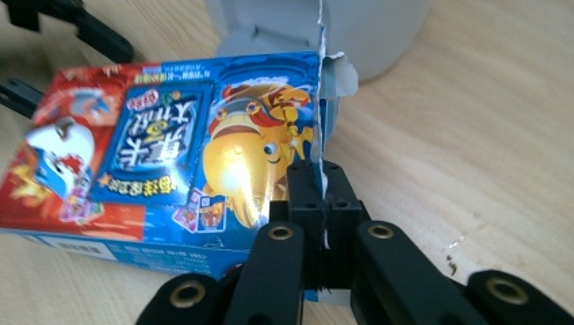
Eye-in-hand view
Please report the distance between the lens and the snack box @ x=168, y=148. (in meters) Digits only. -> 0.139
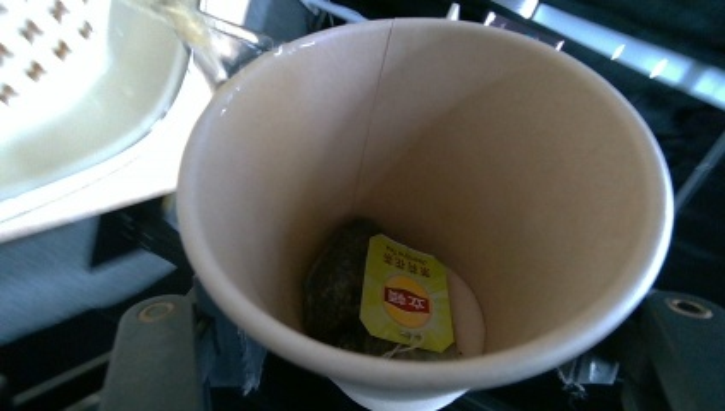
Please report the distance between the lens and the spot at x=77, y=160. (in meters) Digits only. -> 0.129
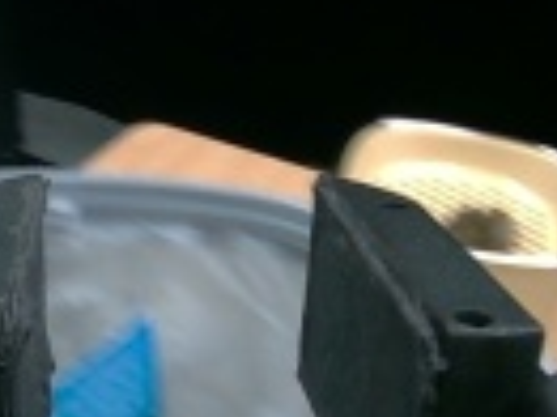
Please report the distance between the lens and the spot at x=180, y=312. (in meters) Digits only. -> 0.333
